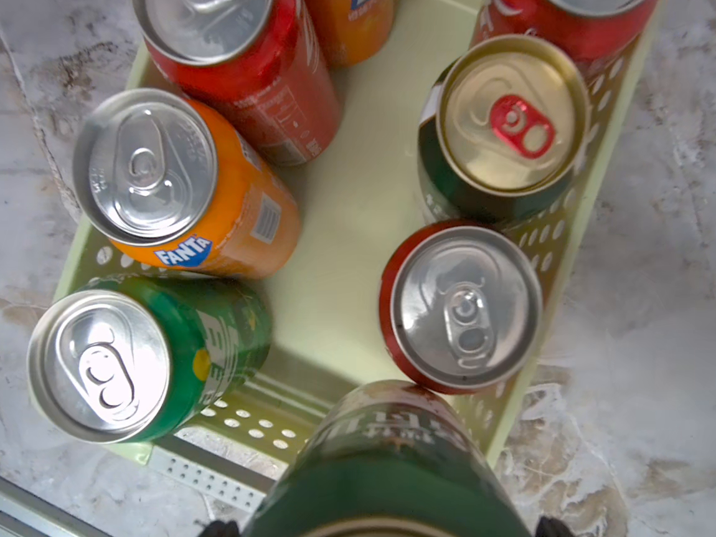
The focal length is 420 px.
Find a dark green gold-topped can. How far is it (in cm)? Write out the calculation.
Pixel: (510, 124)
Edges: (419, 125), (588, 132)
Size in the image = sqrt((588 - 419)^2 + (132 - 125)^2) = 169 px
Actual size ≈ 6.0 cm
Depth = focal length * actual size / size in the image = 420 * 6.0 / 169 = 14.9 cm
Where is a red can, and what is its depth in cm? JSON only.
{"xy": [464, 306], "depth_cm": 15.2}
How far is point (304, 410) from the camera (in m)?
0.270
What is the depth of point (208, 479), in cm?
19.0
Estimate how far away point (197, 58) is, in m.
0.154
